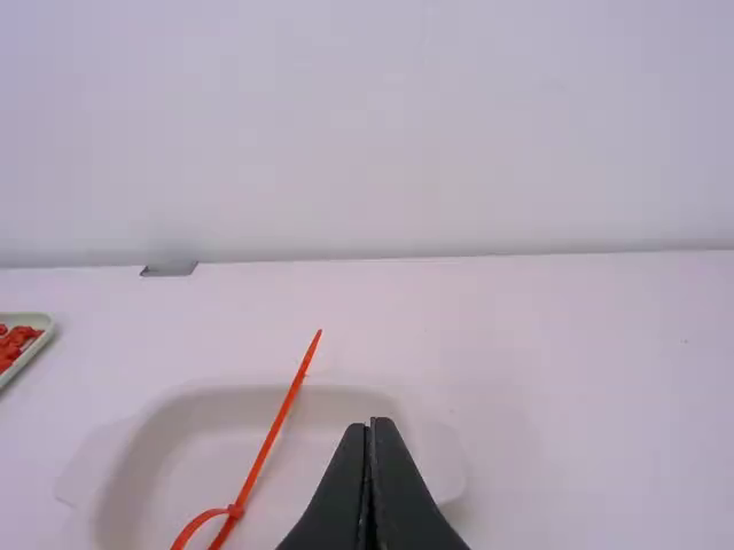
Pixel (x=485, y=47) or pixel (x=699, y=177), farther from camera?
pixel (x=699, y=177)

Pixel (x=471, y=65) or pixel (x=129, y=237), farther from camera?
pixel (x=129, y=237)

What is the true 3D distance from pixel (x=129, y=237) to pixel (x=485, y=47) (mm)? Number only.
486

what is distance between pixel (x=614, y=439) and pixel (x=471, y=65)
(Unit: mm) Number only.
390

Could you estimate how far pixel (x=576, y=424) is from the camera (mm)? Number only.
340

